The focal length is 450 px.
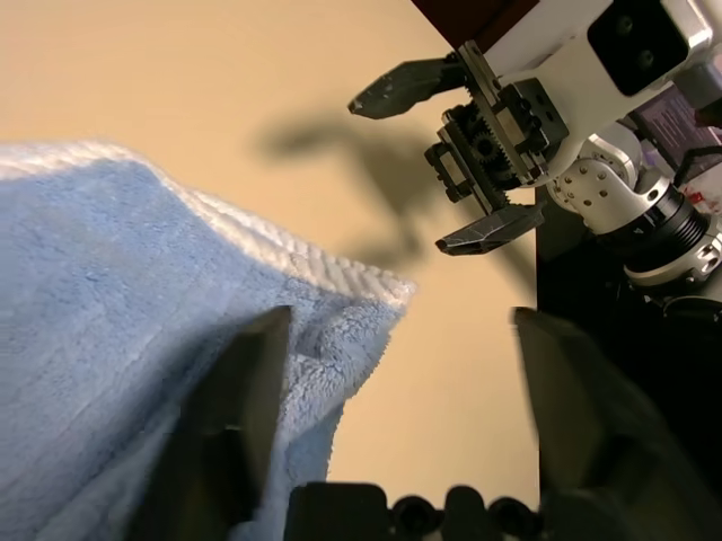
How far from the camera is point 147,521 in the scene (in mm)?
62

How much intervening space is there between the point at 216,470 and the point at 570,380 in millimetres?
71

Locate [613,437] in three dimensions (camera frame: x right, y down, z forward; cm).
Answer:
(4.3, 2.8, 7.6)

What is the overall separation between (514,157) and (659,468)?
201mm

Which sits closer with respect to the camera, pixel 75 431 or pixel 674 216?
pixel 75 431

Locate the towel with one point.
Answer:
(113, 294)

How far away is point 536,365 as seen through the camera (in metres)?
0.11

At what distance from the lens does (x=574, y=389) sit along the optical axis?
0.294 ft

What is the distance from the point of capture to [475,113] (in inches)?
10.10

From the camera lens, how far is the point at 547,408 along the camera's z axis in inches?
4.01

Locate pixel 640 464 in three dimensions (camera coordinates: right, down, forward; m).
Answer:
(0.046, 0.032, 0.073)

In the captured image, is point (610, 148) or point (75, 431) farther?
point (610, 148)

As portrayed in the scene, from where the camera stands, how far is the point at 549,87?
0.807 ft

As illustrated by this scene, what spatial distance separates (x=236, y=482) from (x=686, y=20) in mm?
248

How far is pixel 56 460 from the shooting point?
0.10m

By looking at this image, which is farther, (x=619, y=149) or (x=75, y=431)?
(x=619, y=149)

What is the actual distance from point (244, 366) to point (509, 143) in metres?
0.20

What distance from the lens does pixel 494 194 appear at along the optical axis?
25.8 cm
